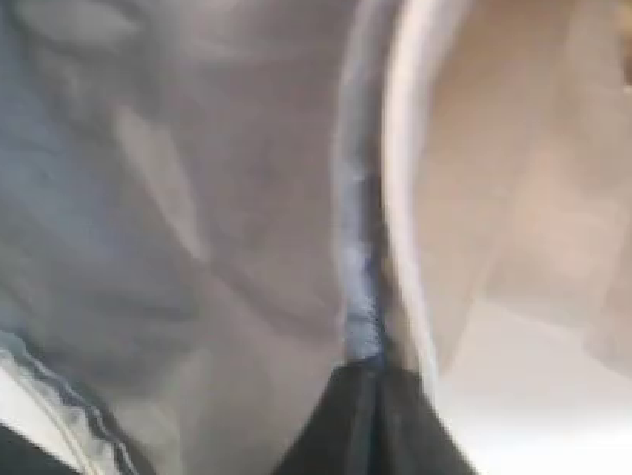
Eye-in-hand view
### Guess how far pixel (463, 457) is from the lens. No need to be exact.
0.09 metres

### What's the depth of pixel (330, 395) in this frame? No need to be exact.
0.11 metres

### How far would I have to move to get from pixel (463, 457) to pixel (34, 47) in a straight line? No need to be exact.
0.19 metres

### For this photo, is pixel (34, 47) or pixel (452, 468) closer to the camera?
pixel (452, 468)

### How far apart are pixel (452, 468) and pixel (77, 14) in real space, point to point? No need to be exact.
0.18 metres

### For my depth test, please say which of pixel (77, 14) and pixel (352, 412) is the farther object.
pixel (77, 14)

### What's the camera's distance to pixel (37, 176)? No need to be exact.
0.24 metres

